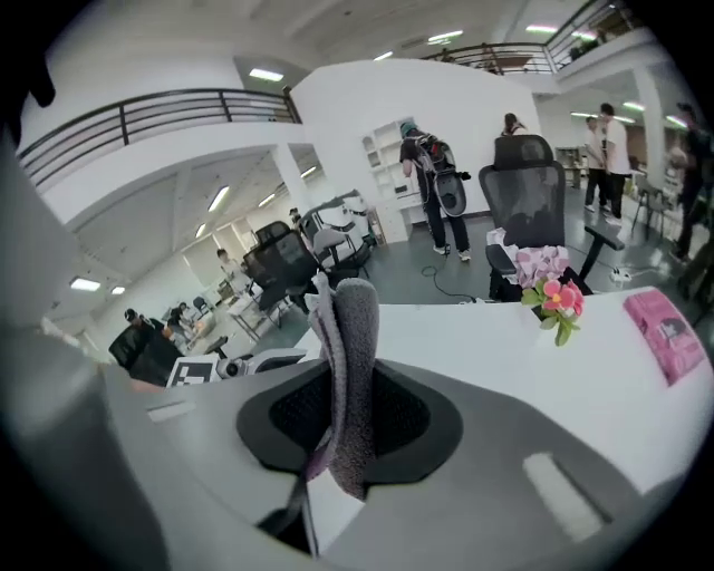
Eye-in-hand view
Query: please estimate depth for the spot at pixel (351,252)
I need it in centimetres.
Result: About 203.3 cm.
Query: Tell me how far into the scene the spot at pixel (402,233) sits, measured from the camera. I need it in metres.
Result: About 2.729 m.
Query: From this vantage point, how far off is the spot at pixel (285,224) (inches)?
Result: About 60.2 in.
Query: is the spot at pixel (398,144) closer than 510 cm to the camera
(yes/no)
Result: Yes.
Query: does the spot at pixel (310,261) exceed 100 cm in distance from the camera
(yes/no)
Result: Yes.
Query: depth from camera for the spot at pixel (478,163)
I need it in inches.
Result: About 79.0 in.
